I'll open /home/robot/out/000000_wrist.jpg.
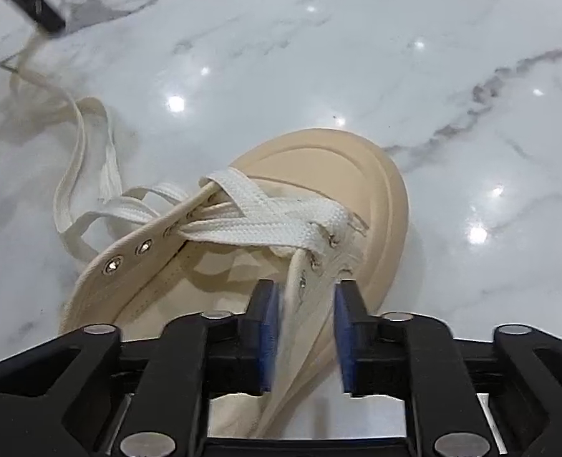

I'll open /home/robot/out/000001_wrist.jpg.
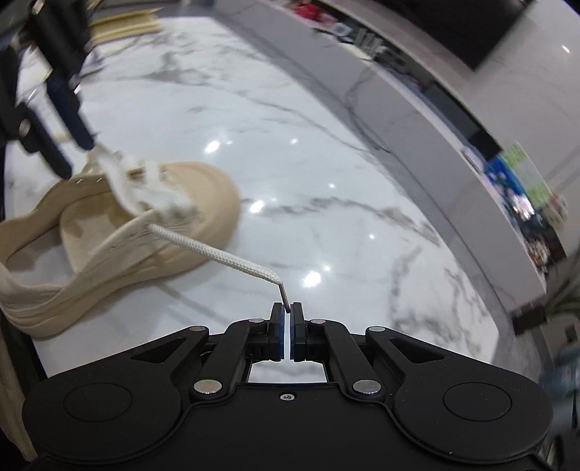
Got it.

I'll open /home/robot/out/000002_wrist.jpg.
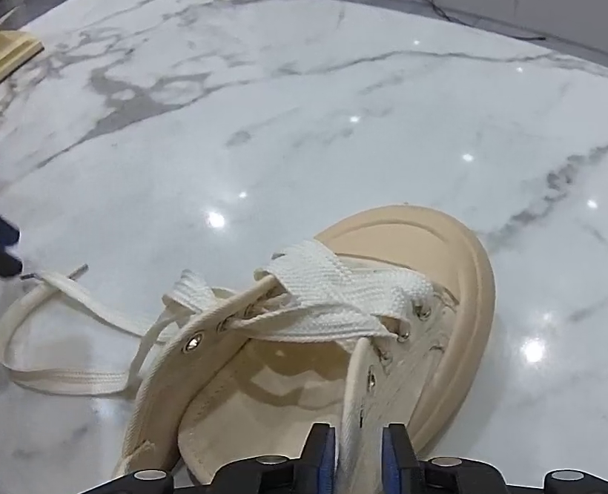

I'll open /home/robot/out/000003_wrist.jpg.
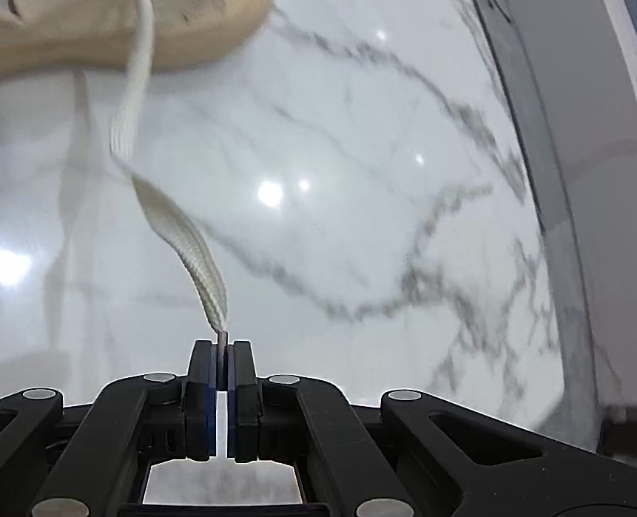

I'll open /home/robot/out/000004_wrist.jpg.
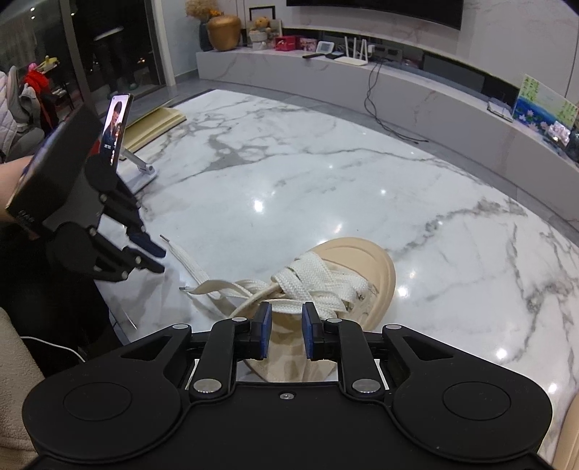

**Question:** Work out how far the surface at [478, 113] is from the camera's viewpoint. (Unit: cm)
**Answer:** 101.0 cm

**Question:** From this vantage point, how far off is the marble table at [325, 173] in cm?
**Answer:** 42.7 cm

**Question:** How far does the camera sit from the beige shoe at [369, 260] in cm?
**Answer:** 23.7 cm

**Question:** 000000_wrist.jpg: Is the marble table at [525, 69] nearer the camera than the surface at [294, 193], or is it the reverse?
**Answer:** the surface at [294, 193]

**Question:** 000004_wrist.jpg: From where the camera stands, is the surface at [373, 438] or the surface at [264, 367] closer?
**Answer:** the surface at [373, 438]

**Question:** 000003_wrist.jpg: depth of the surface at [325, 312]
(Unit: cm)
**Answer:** 38.8 cm

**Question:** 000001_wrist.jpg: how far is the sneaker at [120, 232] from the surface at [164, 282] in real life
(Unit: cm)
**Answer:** 9.6 cm

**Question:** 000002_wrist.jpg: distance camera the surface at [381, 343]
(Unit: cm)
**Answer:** 16.4 cm

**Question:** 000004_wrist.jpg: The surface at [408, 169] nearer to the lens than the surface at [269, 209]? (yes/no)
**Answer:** no

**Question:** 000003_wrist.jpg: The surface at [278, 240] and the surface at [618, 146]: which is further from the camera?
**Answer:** the surface at [618, 146]

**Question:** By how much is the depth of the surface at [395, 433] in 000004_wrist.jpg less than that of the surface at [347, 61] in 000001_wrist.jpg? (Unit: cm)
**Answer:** 128.0 cm

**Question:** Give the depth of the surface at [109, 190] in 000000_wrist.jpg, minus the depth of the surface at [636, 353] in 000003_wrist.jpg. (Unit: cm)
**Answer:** -113.8 cm

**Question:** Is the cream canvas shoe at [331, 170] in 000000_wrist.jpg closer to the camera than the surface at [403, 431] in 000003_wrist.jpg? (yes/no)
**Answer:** no

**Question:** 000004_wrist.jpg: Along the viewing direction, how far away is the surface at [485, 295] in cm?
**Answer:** 26.9 cm

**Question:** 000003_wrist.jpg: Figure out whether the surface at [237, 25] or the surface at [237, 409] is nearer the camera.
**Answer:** the surface at [237, 409]

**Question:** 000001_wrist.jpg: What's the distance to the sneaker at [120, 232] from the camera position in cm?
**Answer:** 14.2 cm

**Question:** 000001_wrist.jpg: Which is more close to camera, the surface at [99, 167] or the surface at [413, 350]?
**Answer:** the surface at [413, 350]

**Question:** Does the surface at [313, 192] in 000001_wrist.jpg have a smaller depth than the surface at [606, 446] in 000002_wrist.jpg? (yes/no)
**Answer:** no

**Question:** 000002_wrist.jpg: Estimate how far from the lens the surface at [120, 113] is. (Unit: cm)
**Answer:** 46.4 cm

